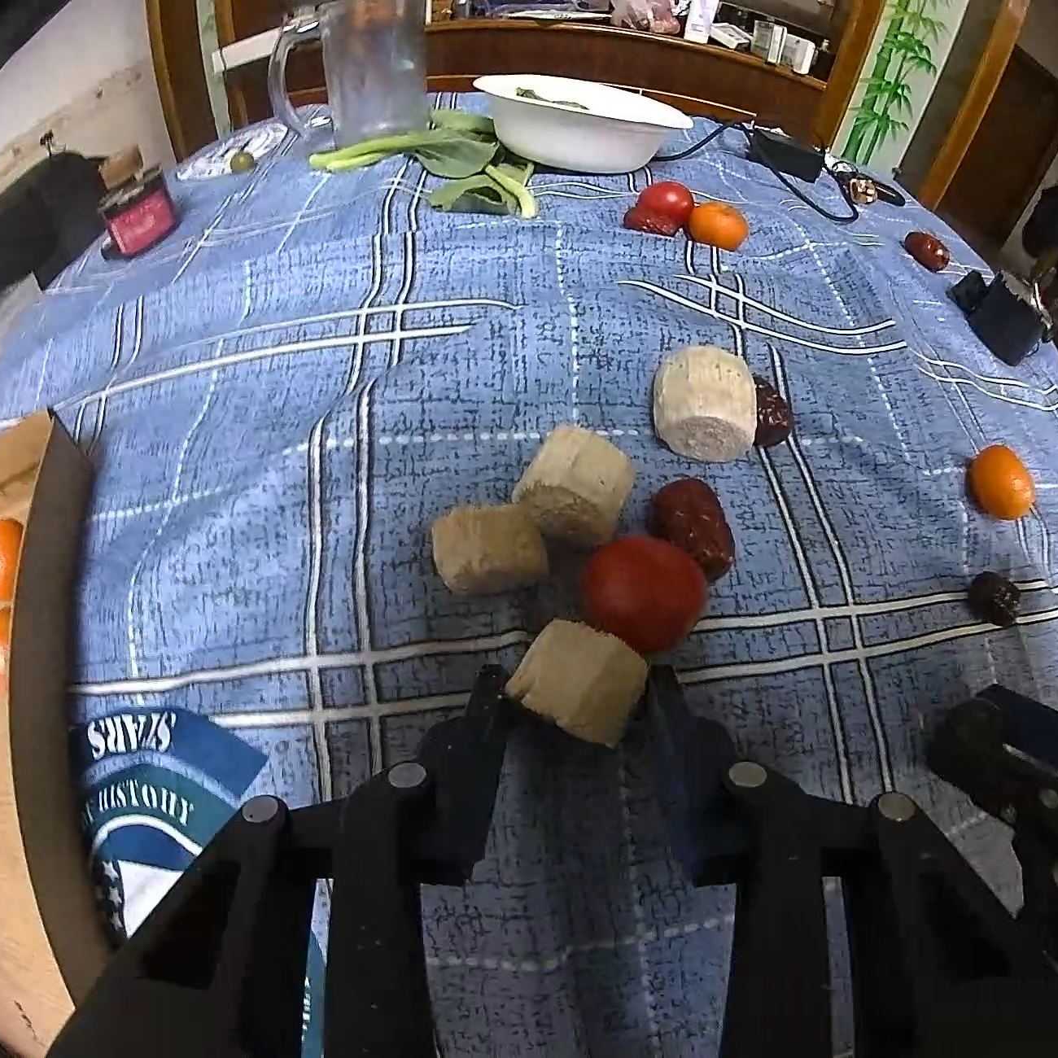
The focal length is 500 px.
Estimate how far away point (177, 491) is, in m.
0.14
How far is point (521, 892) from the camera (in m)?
0.10
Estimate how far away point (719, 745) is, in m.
0.09
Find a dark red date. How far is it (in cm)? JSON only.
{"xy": [690, 519], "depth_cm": 13.7}
